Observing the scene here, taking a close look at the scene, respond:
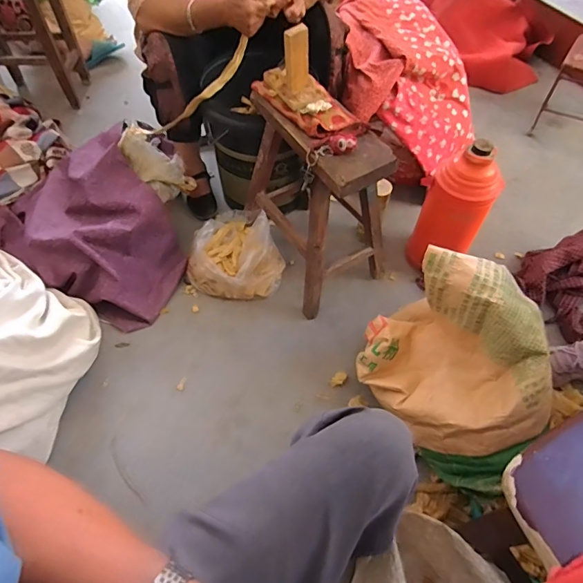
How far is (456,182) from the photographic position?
96.6 centimetres

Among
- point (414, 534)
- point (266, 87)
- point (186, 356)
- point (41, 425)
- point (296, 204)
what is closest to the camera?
point (414, 534)

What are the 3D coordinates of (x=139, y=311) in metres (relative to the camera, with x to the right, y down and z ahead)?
(-0.392, 0.051, 1.086)

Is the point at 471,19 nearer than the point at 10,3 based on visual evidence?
No

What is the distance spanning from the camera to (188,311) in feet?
3.693

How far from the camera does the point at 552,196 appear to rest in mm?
1429

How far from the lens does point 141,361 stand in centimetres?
103.8

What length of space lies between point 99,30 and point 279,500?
2.445 meters

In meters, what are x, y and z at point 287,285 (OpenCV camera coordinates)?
(-0.011, -0.017, 1.187)

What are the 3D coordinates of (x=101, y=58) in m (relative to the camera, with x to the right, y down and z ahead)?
(-0.842, -1.031, 1.865)

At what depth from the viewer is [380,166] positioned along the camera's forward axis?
80.3 cm

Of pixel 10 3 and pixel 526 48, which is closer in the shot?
pixel 10 3

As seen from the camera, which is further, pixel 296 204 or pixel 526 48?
pixel 526 48

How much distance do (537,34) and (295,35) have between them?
163.4cm

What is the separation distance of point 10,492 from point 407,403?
0.681 meters

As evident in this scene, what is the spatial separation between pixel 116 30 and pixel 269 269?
189.5 cm

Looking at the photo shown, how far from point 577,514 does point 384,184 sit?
2.752 feet

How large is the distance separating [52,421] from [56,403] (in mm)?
38

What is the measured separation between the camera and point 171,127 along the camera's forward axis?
1.152 meters

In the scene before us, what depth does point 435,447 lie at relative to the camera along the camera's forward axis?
79.9cm

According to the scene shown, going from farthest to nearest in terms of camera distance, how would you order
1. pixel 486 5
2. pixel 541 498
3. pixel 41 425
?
pixel 486 5
pixel 41 425
pixel 541 498

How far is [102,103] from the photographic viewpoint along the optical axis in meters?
1.692

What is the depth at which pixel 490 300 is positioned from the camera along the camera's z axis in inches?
27.64
